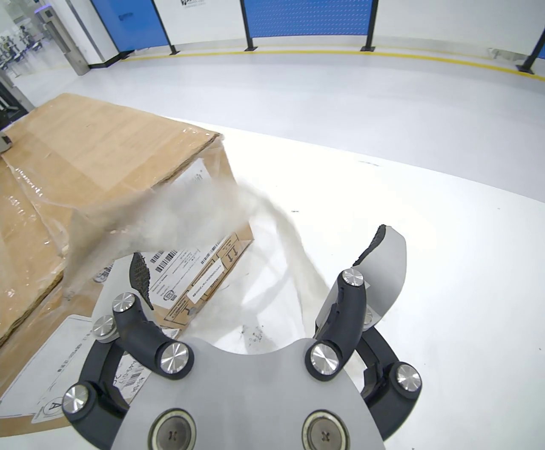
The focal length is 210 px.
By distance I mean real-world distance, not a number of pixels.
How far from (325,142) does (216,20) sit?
8.248 feet

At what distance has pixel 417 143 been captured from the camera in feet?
3.954

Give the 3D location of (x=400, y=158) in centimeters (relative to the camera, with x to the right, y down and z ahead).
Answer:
(83.0, -35.3, 116.4)

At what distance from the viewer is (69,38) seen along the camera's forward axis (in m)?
3.020

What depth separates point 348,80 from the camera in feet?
5.754

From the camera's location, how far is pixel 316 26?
214.2cm

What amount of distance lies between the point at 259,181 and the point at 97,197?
0.232 m

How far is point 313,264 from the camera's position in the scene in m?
0.244

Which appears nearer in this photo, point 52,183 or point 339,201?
point 52,183

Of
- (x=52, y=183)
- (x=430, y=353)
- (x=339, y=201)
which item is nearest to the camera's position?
(x=52, y=183)

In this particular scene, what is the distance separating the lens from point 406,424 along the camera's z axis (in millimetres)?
152

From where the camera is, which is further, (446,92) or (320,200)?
(446,92)

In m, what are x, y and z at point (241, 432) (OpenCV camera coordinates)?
(-0.004, 0.049, 0.043)

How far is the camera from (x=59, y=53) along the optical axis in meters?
3.194

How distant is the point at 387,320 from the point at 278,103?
6.114 ft

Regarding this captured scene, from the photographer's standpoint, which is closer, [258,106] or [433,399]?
[433,399]

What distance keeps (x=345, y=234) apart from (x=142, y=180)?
229mm

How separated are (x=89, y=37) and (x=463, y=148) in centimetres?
504.5

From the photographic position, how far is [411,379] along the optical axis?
0.198 feet

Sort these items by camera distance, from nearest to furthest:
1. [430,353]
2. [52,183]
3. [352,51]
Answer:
[52,183] → [430,353] → [352,51]

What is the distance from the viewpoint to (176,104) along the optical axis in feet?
6.679

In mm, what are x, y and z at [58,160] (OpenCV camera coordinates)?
(-173, -49, 167)

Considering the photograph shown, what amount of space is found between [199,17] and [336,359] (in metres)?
3.703
